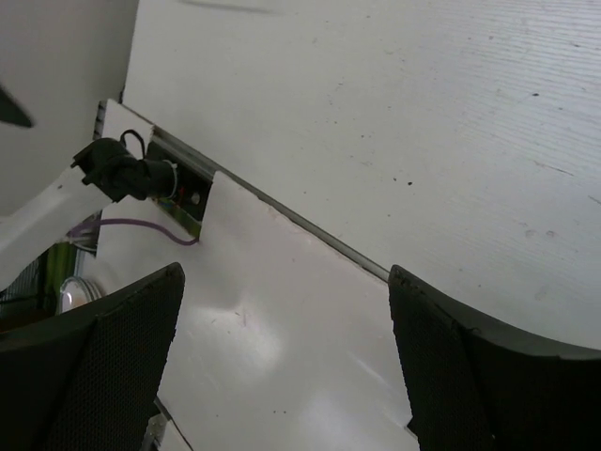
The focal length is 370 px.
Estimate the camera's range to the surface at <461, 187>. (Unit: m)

That's 0.343 m.

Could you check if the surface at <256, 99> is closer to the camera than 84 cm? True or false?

True.

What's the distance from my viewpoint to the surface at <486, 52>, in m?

0.320 m from the camera.

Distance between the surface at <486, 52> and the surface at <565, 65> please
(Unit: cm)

About 6.2 cm apart.

